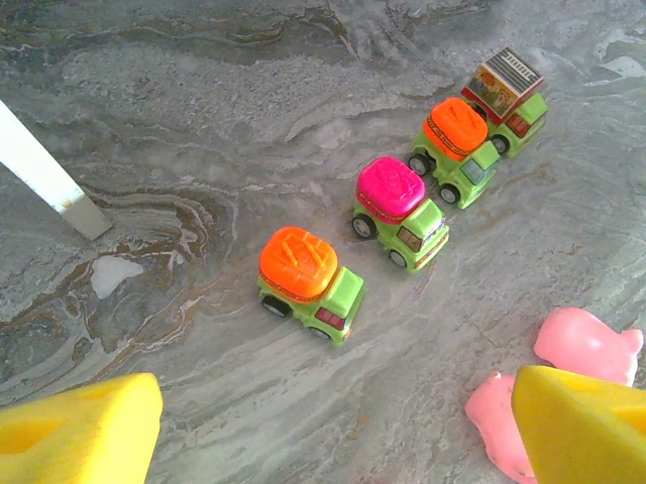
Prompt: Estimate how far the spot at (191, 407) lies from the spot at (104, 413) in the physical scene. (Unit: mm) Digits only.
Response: 99

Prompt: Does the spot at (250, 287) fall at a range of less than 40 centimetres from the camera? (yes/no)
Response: yes

